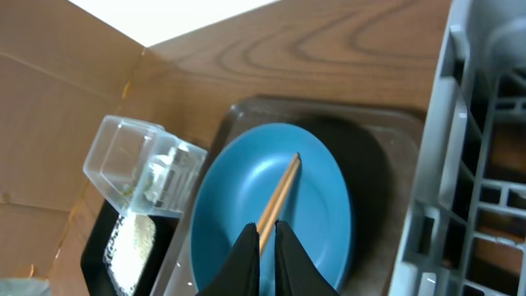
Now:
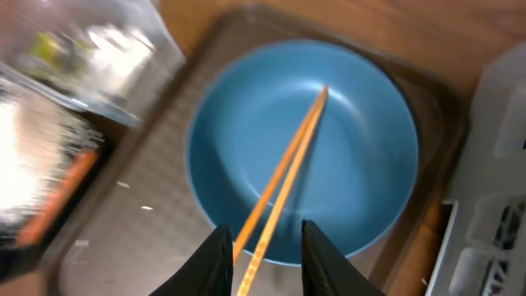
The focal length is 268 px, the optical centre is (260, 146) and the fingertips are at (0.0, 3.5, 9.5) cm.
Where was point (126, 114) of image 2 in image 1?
[170, 211]
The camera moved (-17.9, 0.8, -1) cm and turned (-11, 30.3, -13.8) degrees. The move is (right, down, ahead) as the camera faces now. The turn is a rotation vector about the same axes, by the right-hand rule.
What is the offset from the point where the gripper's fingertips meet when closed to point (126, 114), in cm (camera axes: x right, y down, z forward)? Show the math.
Match in image 1: (170, 211)
Lens distortion: small
Corrected for the turn = (170, 211) rotated by (11, -30.3, 13.8) degrees = (-54, 119)
Shift in x = -54 - 126 = -180 px
Pixels from centre = -54 - 260 = -314 px
Depth = (focal length · move right - pixels from centre · move ahead) / shift = (268 · (-17.9) - (-314) · (-1)) / (-180) = (-4797.2 - 314) / (-180) = -5111.2 / (-180) = 28.4 cm
Right of the camera = (x - centre x) · depth / focal length = (126 - 260) · 28.4 / 268 = -14.2 cm
Down from the camera = (y - centre y) · depth / focal length = (114 - 146) · 28.4 / 268 = -3.4 cm
From the fingertips = (right, down, depth) - fingertips = (-14.2, -3.4, 28.4) - (0.0, 3.5, 9.5) = (-14.2, -6.9, 18.9) cm
Between the fingers? no
